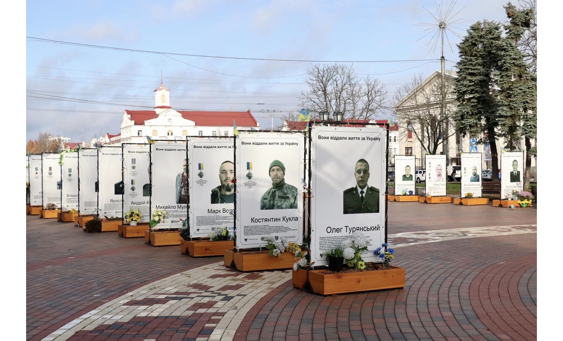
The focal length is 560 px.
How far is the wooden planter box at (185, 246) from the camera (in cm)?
1180.5
